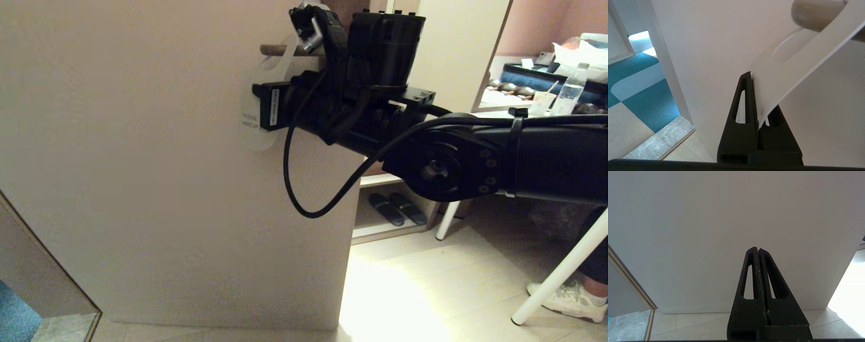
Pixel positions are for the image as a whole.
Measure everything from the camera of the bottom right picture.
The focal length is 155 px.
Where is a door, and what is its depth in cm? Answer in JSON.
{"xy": [710, 230], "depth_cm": 52.2}
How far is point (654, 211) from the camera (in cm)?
47.6
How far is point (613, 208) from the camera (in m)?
0.467
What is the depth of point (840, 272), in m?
0.663
